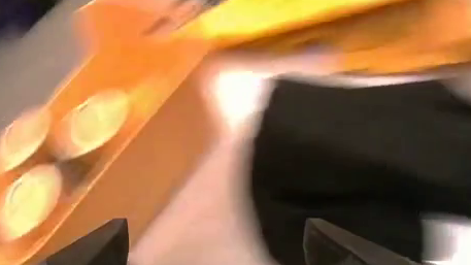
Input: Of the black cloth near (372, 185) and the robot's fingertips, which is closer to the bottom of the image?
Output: The robot's fingertips.
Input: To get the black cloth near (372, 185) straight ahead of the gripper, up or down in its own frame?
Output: down
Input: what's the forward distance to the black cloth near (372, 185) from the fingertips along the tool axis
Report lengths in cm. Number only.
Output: 14.5
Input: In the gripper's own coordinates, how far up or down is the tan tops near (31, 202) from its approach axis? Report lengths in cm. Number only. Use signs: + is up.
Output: -5.6
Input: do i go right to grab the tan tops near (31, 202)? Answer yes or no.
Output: No.
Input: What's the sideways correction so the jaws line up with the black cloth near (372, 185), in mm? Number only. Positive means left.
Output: -132
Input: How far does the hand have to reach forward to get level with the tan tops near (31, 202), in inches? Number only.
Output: 5.9
